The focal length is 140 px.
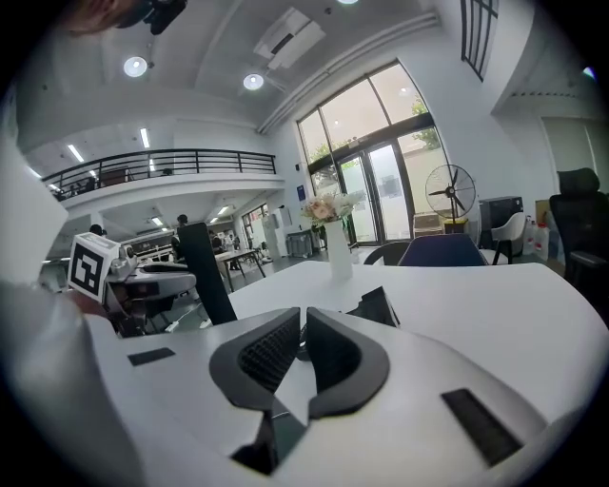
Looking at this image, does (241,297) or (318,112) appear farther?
(318,112)

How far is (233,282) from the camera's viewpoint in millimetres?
3140

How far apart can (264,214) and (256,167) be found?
6.257ft

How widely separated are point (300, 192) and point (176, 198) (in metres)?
3.72

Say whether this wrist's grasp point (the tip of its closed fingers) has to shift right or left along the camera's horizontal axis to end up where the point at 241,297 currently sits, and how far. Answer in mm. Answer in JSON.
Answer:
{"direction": "left", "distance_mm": 278}

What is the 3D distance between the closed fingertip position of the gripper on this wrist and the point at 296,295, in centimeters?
44.2

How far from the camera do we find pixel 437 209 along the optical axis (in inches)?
68.09

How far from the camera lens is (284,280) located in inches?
27.88

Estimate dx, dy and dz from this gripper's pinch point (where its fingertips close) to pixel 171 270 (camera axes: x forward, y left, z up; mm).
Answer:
(80, 214, 2)

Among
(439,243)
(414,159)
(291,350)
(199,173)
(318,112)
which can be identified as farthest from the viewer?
(318,112)

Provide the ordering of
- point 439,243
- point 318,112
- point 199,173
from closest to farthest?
point 439,243 → point 199,173 → point 318,112

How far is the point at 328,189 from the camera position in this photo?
409.5 cm

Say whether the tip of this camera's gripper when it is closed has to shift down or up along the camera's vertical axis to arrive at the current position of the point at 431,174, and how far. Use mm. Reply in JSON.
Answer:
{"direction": "up", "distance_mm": 1022}

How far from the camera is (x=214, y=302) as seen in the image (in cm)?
20.4

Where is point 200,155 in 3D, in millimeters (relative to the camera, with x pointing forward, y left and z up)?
(3253, 3005, 2429)

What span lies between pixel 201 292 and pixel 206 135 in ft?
17.98

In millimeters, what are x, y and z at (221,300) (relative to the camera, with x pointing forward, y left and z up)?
(209, 138, -99)

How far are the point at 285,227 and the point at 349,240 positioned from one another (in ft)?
7.12

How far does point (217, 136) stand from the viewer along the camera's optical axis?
362.2 centimetres

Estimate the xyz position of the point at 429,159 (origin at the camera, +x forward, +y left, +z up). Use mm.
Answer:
(2224, -2614, 1695)

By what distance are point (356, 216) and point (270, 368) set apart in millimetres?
3985

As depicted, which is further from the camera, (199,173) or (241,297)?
(199,173)

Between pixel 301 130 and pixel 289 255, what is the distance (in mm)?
4283

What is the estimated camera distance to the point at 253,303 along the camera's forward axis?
51.0 centimetres

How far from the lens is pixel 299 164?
4229mm

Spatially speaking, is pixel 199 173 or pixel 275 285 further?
pixel 199 173

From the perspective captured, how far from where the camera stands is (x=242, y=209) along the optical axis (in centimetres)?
587.1
